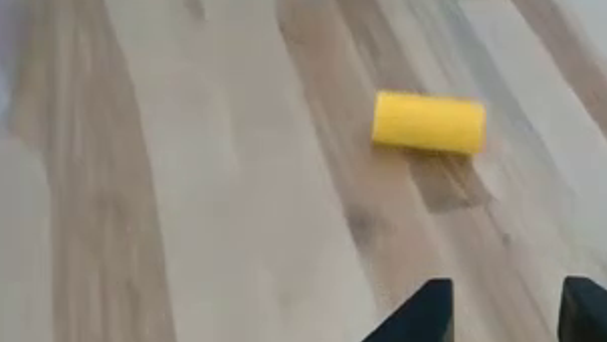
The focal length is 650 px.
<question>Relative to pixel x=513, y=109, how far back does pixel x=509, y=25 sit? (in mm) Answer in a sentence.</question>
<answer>The range offset of pixel x=509, y=25 beyond pixel x=513, y=109 is 64mm.</answer>
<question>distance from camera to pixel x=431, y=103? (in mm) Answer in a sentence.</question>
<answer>The camera is separated from pixel x=431, y=103 by 366mm.</answer>
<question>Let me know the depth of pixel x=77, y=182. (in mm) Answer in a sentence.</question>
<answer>The z-distance from the camera to pixel x=77, y=182 is 365mm.</answer>
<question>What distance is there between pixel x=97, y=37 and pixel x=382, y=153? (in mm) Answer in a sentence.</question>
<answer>The actual distance between pixel x=97, y=37 and pixel x=382, y=153 is close to 197mm.</answer>
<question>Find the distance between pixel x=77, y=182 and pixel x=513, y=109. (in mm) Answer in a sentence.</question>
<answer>Pixel x=513, y=109 lies at a distance from pixel x=77, y=182 of about 255mm.</answer>
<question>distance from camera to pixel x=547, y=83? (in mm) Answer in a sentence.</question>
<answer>Pixel x=547, y=83 is at a depth of 426mm.</answer>
